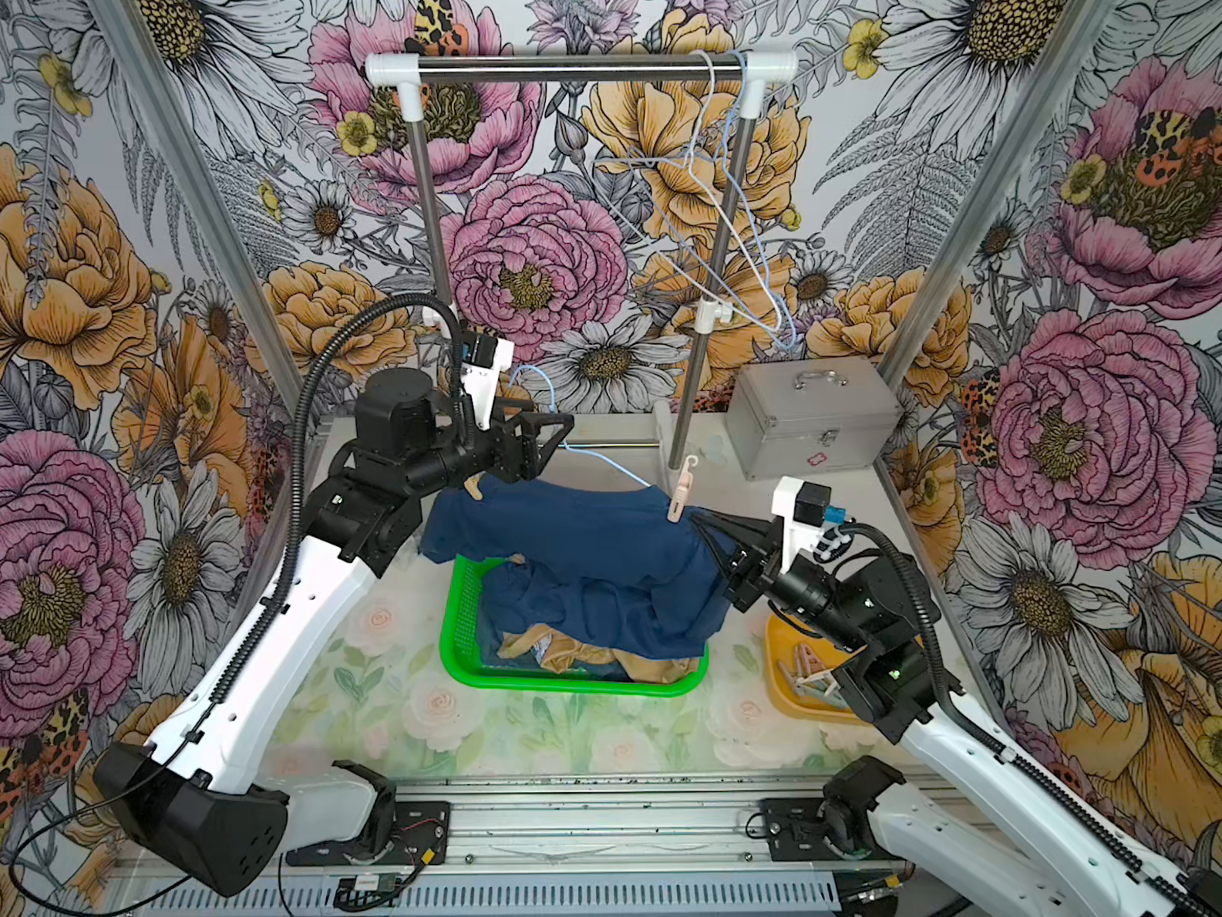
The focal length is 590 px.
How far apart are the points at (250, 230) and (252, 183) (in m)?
0.084
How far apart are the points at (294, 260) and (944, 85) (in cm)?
102.0
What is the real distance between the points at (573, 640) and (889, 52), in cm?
89.5
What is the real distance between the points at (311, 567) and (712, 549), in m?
0.398
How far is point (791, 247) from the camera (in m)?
0.989
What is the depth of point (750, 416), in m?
1.077
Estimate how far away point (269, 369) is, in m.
1.126
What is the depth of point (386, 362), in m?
1.174
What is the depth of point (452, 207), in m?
0.938
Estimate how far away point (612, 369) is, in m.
1.190
